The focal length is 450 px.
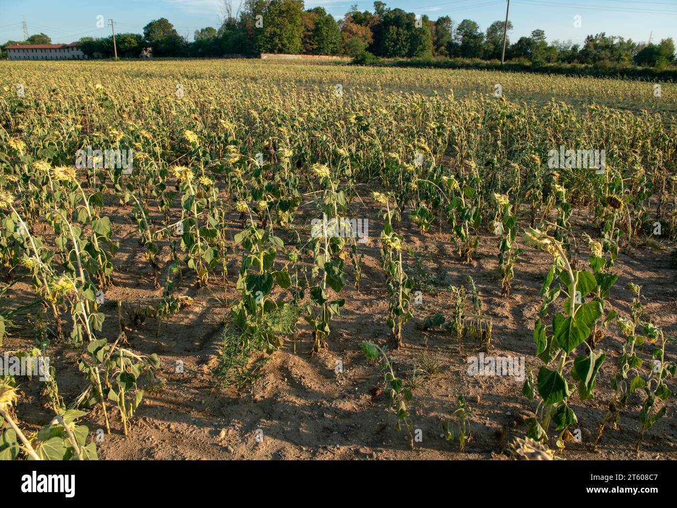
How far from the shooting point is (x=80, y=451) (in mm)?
2222

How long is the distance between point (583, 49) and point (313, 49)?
3890 cm

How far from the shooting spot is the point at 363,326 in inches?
174

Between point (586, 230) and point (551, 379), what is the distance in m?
4.81

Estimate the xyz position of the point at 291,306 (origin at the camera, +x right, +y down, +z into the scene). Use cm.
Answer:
(-42, 47, 408)

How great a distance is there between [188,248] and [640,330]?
14.8 feet

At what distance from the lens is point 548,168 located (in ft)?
24.3

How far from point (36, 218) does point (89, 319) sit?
162 inches

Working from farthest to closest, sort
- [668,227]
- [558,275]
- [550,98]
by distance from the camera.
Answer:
[550,98] > [668,227] > [558,275]

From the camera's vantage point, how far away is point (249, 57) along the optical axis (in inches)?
2466

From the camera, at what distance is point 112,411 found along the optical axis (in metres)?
3.42

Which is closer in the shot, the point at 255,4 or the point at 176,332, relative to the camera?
the point at 176,332

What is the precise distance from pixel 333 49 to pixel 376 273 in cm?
6818

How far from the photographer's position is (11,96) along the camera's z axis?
43.6 ft

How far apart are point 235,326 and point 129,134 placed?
6235mm

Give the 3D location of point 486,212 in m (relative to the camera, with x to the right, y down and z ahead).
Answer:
(2.21, -0.62, 6.78)

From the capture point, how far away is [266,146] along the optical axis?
335 inches

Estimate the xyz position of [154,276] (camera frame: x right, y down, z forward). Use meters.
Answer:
(-2.02, 0.25, 5.00)

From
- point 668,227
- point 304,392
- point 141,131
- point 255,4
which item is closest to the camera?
point 304,392

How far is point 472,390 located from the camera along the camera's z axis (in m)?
3.59

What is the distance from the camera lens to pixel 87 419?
3364 mm

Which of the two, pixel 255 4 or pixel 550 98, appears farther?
pixel 255 4

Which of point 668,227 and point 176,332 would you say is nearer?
point 176,332
